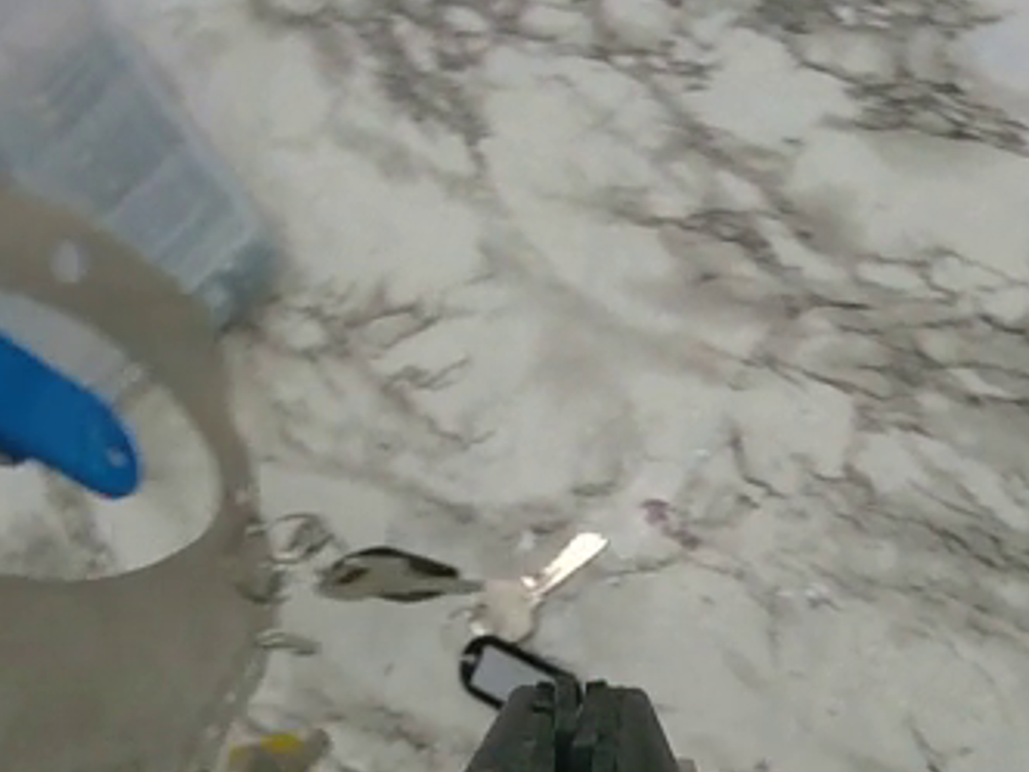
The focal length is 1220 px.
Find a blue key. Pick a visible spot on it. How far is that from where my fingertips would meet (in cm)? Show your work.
Where the fingertips would meet: at (594, 711), depth ≈ 14.9 cm
Blue key: at (17, 404), depth ≈ 20.0 cm
Ahead = object depth − fingertip depth = 20.0 − 14.9 = 5.1 cm
Right of the fingertips ≈ -9.7 cm
Down from the fingertips ≈ -4.4 cm
Distance = √(ahead² + right² + down²) = √(5.1² + (-9.7)² + (-4.4)²) = 11.8 cm
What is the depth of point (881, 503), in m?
0.380
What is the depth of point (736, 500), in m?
0.396
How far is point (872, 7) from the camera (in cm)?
43.6
